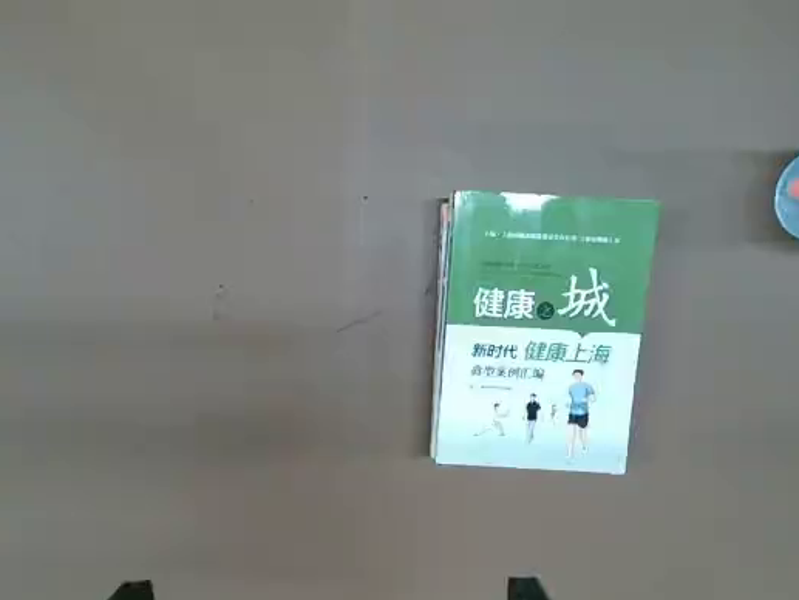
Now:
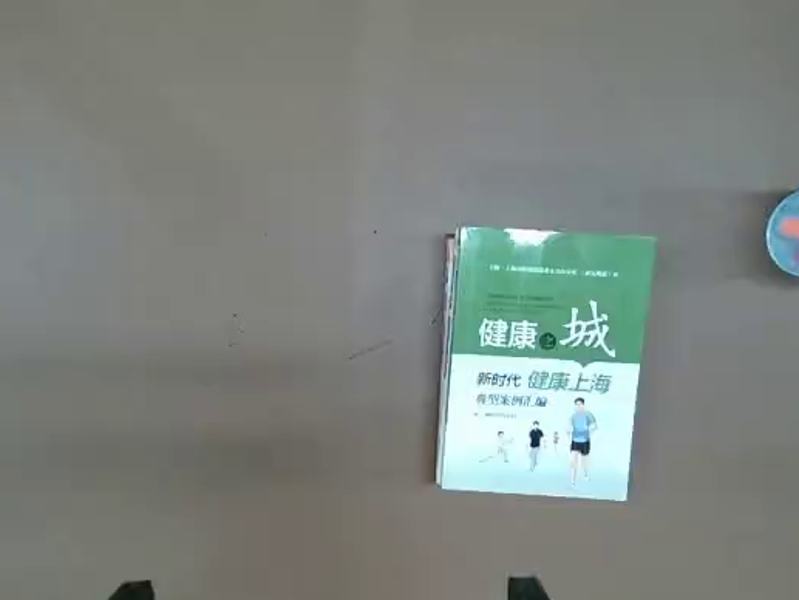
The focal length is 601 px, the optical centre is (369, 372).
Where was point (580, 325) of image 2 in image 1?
[579, 294]
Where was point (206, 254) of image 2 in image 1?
[189, 222]
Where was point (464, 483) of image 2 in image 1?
[459, 457]
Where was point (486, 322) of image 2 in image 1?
[481, 291]
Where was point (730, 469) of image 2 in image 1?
[731, 440]
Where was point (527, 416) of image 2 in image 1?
[524, 388]
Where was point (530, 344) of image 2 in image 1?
[528, 313]
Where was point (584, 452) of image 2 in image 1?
[583, 424]
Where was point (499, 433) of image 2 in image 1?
[495, 406]
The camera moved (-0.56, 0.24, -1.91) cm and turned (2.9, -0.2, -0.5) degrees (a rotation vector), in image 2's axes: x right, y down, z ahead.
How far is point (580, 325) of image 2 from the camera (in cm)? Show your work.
Match in image 1: (579, 294)
Lens distortion: small
Without the rotation = (579, 294) rotated by (-2.9, 0.2, 0.5) degrees = (581, 327)
Disparity in y = 327 − 325 = 2 px, too small to triangulate
Depth by eye ≈ 53.6 cm
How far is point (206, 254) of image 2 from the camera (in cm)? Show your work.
Match in image 1: (189, 222)
Lens distortion: small
Without the rotation = (189, 222) rotated by (-2.9, 0.2, 0.5) degrees = (194, 253)
Disparity in x = 194 − 206 = -12 px
Pixels from centre = 194 − 369 = -175 px
Depth = (focal length × move right − pixels from centre × move ahead) / disparity = (601 × (-0.56) − (-175) × (-1.91)) / (-12) = (-336.56 − 334.25) / (-12) = -670.81 / (-12) = 55.9 cm
